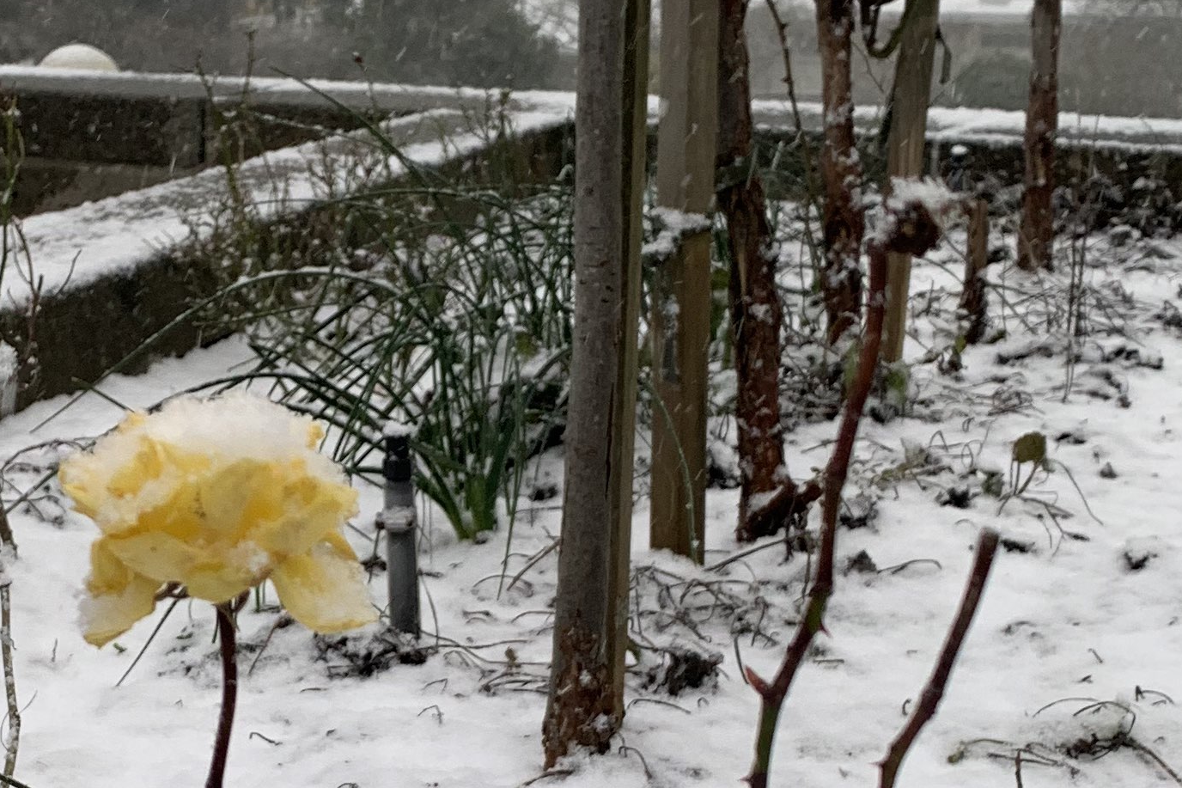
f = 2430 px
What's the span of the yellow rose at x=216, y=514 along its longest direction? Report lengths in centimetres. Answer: 9.1cm
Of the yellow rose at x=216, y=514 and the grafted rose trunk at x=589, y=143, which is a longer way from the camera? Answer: the grafted rose trunk
